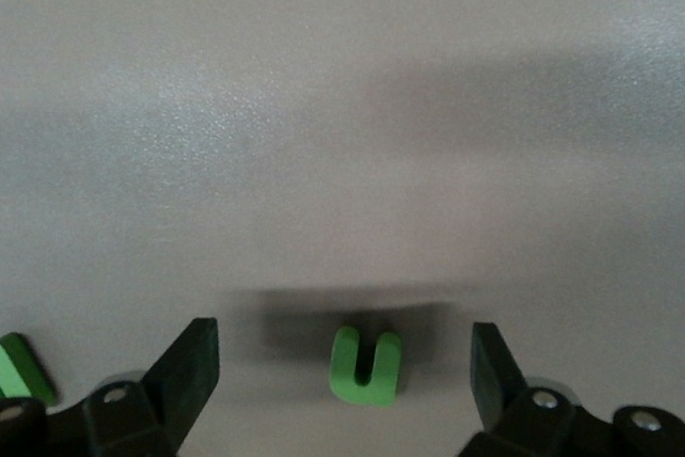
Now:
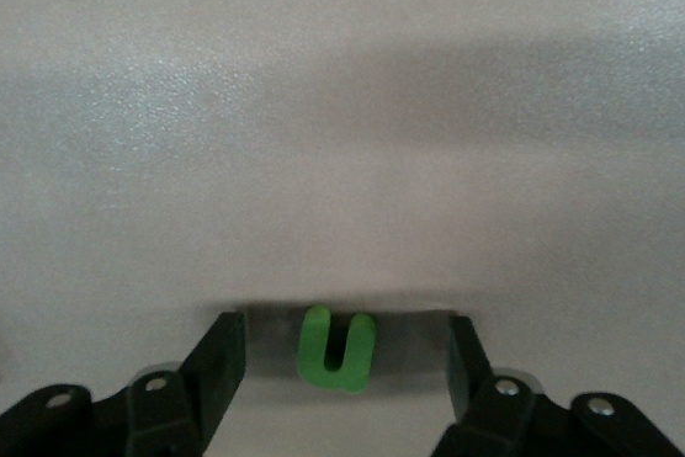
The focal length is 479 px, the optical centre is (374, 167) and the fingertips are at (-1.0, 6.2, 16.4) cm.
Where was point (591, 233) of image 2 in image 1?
[598, 252]
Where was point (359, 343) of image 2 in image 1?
[386, 360]
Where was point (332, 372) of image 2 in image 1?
[361, 387]
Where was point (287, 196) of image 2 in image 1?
[310, 212]
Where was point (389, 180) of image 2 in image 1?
[407, 195]
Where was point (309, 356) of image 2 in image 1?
[340, 372]
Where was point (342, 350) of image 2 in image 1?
[371, 366]
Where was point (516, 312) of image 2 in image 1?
[533, 323]
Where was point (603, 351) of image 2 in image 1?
[616, 364]
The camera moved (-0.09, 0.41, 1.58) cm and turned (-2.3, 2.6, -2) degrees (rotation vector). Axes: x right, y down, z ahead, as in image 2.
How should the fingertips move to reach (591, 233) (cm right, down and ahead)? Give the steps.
Match in image 1: (598, 252)
Lens distortion: small
With the camera's turn undone = (598, 252) rotated by (2.3, -2.6, 2) degrees = (568, 238)
Parallax in x = 568 - 591 = -23 px
Pixels from centre = 568 - 374 = 194 px
Depth = (focal length × move right - pixels from centre × move ahead) / parallax = (479 × (-0.09) - 194 × 1.58) / (-23) = (-43.11 - 306.52) / (-23) = -349.63 / (-23) = 15.2 cm
Right of the camera = (x - centre x) × depth / focal length = (591 - 374) × 15.2 / 479 = 6.9 cm
Down from the camera = (y - centre y) × depth / focal length = (233 - 167) × 15.2 / 479 = 2.1 cm
From the fingertips = (right, down, depth) - fingertips = (6.9, 2.1, 15.2) - (-1.0, 6.2, 16.4) = (7.9, -4.1, -1.2) cm
Is that point where the fingertips would close? no
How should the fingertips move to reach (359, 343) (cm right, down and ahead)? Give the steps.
Match in image 1: (386, 360)
Lens distortion: small
With the camera's turn undone = (386, 360) rotated by (2.3, -2.6, 2) degrees = (358, 338)
Parallax in y = 338 - 343 = -5 px, too small to triangulate
Depth ≈ 15.0 cm
Right of the camera = (x - centre x) × depth / focal length = (359 - 374) × 15.0 / 479 = -0.5 cm
Down from the camera = (y - centre y) × depth / focal length = (343 - 167) × 15.0 / 479 = 5.5 cm
From the fingertips = (right, down, depth) - fingertips = (-0.5, 5.5, 15.0) - (-1.0, 6.2, 16.4) = (0.5, -0.7, -1.4) cm
Is that point where the fingertips would close? yes
